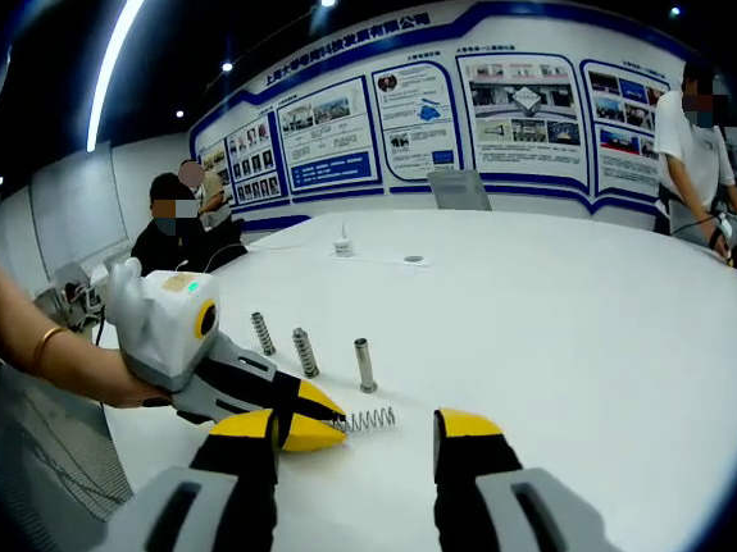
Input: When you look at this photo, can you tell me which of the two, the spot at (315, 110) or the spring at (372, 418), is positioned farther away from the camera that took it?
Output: spot at (315, 110)
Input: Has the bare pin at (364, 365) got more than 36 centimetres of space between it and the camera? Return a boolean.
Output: False
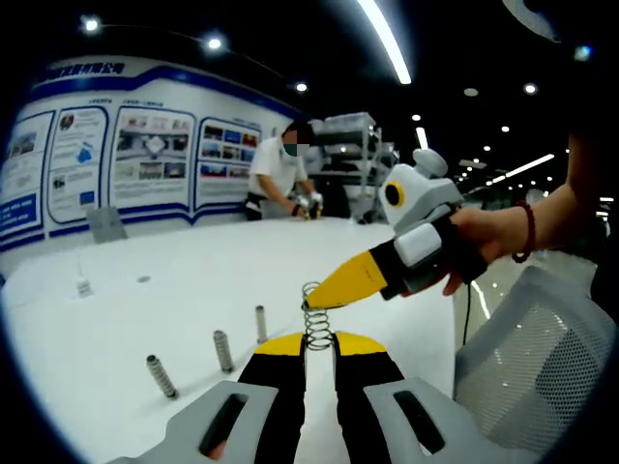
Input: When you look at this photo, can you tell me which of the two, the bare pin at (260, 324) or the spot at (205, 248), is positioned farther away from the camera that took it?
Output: spot at (205, 248)
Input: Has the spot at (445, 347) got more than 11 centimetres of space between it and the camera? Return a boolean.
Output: True
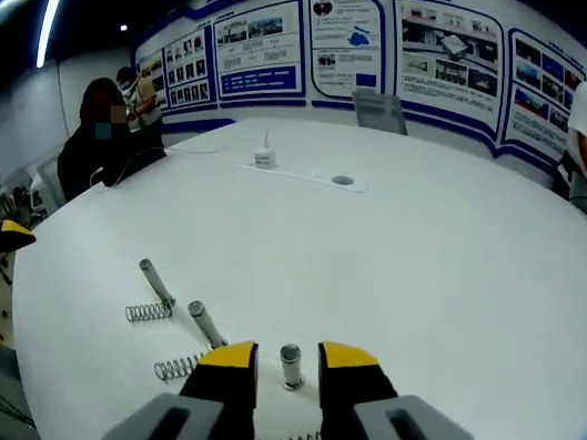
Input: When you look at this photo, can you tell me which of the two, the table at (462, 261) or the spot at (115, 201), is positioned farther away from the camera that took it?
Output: spot at (115, 201)
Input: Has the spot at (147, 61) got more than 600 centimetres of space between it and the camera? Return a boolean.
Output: False
